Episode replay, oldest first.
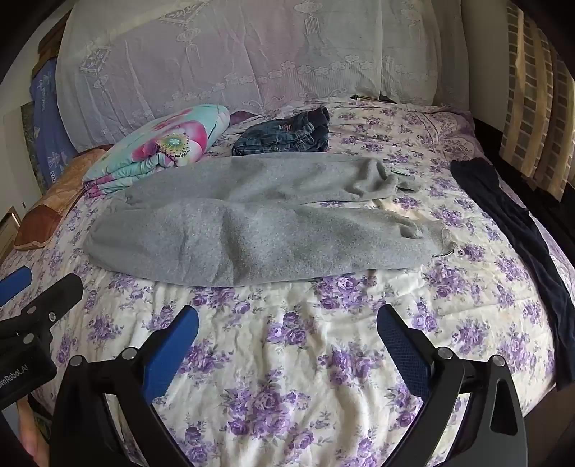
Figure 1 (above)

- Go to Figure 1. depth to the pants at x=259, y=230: 28.5 cm
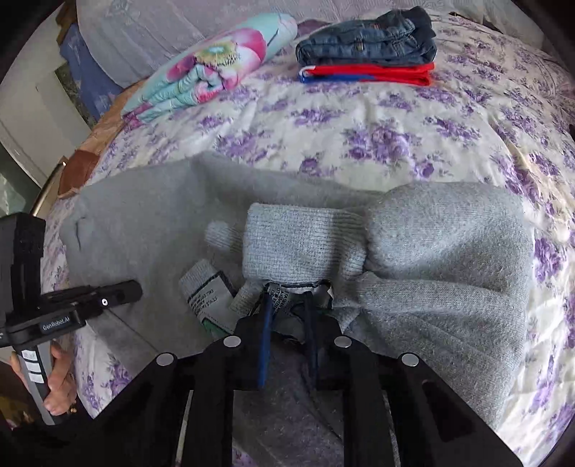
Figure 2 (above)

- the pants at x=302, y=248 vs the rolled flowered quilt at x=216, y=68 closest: the pants
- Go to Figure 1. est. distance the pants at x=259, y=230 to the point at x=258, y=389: 19.0 cm
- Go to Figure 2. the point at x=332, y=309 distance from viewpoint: 10.7 cm
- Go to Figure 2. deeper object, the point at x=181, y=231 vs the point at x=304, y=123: the point at x=304, y=123
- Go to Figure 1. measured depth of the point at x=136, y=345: 19.5 cm
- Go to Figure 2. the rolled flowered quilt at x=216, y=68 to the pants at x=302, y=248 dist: 39.2 cm
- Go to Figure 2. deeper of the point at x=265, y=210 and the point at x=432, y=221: the point at x=265, y=210
